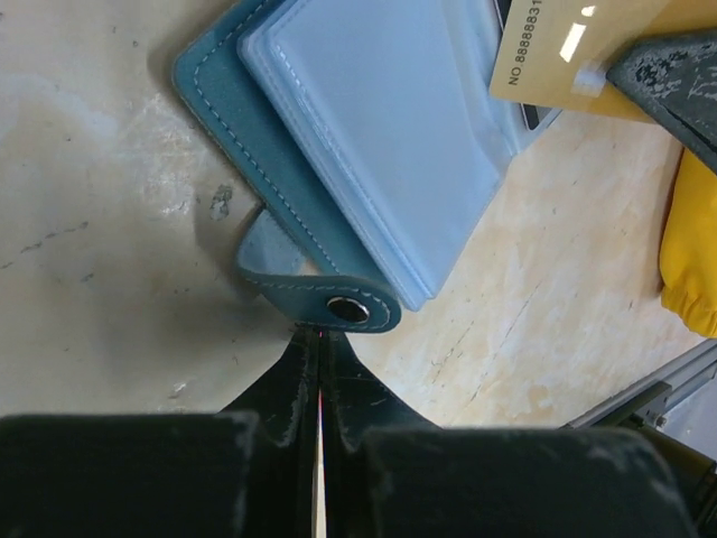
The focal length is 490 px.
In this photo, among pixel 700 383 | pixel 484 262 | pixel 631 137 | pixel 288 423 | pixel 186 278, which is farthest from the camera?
pixel 700 383

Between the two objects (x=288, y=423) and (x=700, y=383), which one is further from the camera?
(x=700, y=383)

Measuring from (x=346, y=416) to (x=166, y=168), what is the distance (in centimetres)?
6.7

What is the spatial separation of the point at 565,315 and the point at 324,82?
8.65 inches

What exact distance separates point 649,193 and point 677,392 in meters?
0.341

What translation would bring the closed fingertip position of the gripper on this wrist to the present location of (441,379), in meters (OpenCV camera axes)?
(0.048, 0.029, 0.066)

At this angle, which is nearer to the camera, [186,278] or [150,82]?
[150,82]

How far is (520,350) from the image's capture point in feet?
0.840

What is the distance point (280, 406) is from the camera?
8.4 centimetres

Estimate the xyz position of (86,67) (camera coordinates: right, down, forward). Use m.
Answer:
(-0.052, -0.039, 0.088)

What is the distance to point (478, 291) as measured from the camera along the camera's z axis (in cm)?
21.0

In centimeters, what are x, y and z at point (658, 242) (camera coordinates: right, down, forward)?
(19.7, -1.7, 33.4)

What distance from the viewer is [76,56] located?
0.087 metres

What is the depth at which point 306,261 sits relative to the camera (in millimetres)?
135

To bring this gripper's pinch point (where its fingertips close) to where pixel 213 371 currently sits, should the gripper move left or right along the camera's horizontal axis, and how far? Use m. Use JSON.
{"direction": "left", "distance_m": 0.029}

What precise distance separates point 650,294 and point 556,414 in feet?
0.383

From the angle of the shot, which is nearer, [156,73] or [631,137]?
[156,73]

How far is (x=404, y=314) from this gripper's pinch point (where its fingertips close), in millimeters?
44

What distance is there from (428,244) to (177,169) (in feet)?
0.255

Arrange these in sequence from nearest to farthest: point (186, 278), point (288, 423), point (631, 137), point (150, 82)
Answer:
point (288, 423)
point (150, 82)
point (186, 278)
point (631, 137)

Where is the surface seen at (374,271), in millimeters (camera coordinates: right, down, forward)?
(4, 1, 144)

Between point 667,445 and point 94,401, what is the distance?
0.415m

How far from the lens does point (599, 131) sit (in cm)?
22.8

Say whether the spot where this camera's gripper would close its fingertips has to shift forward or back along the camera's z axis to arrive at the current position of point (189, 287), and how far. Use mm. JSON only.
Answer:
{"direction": "back", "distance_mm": 29}

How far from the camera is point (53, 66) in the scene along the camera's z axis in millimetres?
85

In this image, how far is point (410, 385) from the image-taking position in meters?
0.200

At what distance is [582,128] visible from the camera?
0.217 metres
